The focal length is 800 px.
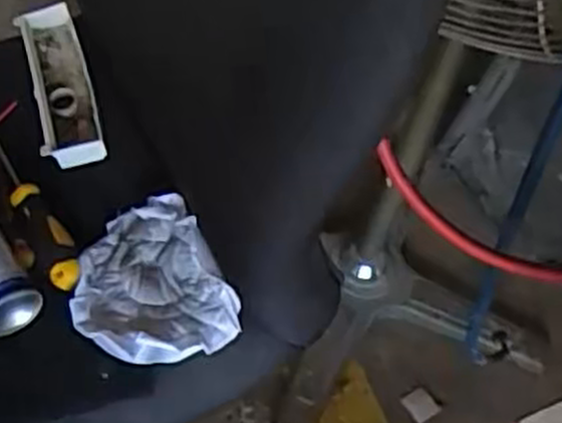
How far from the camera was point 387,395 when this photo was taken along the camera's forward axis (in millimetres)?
1232

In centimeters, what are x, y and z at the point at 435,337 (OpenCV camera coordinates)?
(22.7, 18.6, 127.1)

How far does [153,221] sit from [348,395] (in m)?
0.616

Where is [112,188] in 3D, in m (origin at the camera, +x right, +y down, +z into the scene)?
(-0.160, -0.022, 0.746)

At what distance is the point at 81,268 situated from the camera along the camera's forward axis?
670 millimetres

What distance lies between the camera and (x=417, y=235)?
1.367 m

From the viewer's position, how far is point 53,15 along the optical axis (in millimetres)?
814

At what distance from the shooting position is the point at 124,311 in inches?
25.98

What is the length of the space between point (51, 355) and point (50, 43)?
1.147 feet

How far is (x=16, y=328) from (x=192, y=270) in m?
0.153

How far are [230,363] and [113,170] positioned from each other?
218mm

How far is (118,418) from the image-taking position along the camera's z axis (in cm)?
62.7

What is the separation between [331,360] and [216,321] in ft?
1.981

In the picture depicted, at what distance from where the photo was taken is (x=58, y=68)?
79.5 centimetres

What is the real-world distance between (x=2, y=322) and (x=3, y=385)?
5.2cm

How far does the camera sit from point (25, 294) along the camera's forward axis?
63.4cm

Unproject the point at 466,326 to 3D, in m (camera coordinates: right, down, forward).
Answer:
(0.275, 0.170, 1.283)

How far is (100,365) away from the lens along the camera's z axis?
63.7cm
